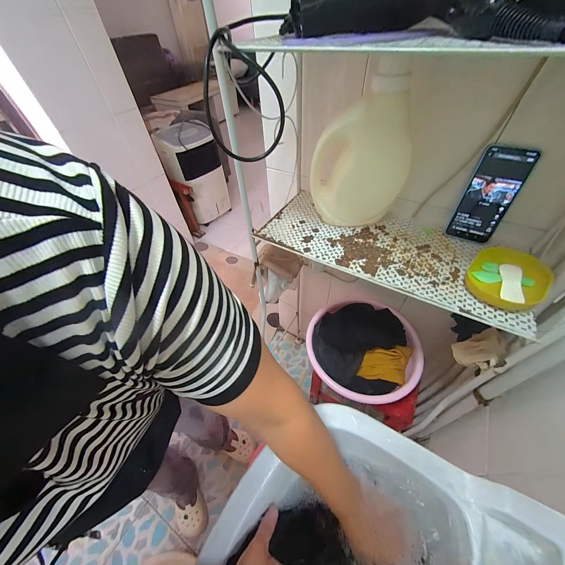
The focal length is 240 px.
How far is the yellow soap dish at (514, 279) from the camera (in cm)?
40.8
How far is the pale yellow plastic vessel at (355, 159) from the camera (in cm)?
47.7
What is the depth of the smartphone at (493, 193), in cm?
47.1
